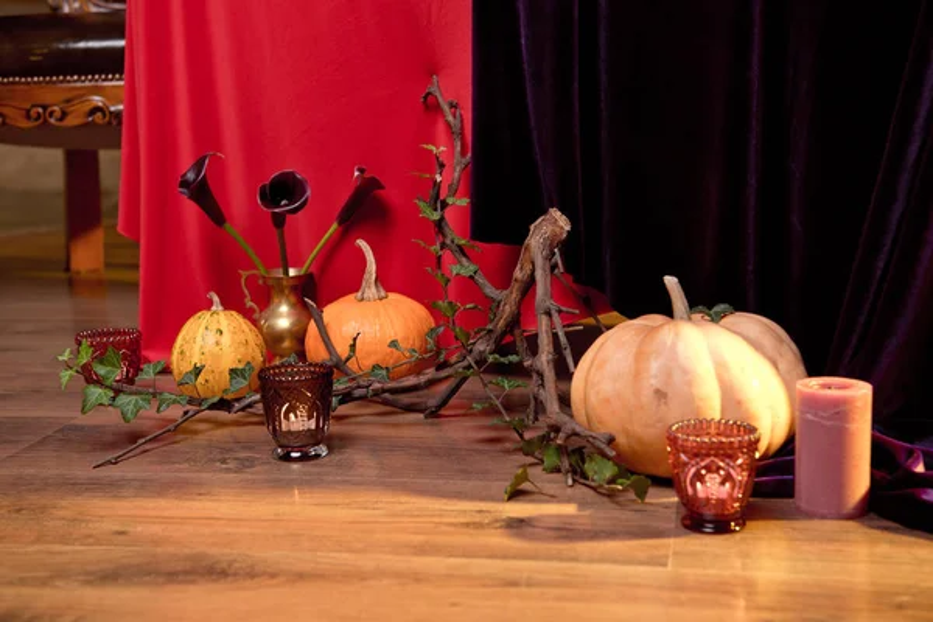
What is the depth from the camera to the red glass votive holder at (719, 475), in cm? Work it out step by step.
Edge pixels: (713, 418), (713, 533)
Physical size parallel to the image plane ≈ 10.4 cm
Apparent size = 533 - 418 = 115 px
Focal length ≈ 1130 px
Distance from the camera = focal length × physical size / apparent size = 1130 × 10.4 / 115 = 102.2 cm
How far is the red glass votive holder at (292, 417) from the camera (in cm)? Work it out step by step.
Edge pixels: (296, 363), (296, 459)
Physical size parallel to the image plane ≈ 10.9 cm
Apparent size = 459 - 363 = 96 px
Distance from the camera = focal length × physical size / apparent size = 1130 × 10.9 / 96 = 128.3 cm
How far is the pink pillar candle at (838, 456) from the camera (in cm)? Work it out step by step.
Edge pixels: (834, 377), (832, 518)
Physical size parallel to the image plane ≈ 13.5 cm
Apparent size = √((834 - 832)² + (518 - 377)²) = 141 px
Distance from the camera = focal length × physical size / apparent size = 1130 × 13.5 / 141 = 108.2 cm
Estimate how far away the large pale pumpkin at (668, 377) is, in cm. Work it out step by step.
Edge pixels: (619, 323), (763, 458)
Physical size parallel to the image plane ≈ 20.4 cm
Apparent size = √((763 - 619)² + (458 - 323)²) = 197 px
Distance from the camera = focal length × physical size / apparent size = 1130 × 20.4 / 197 = 117.0 cm
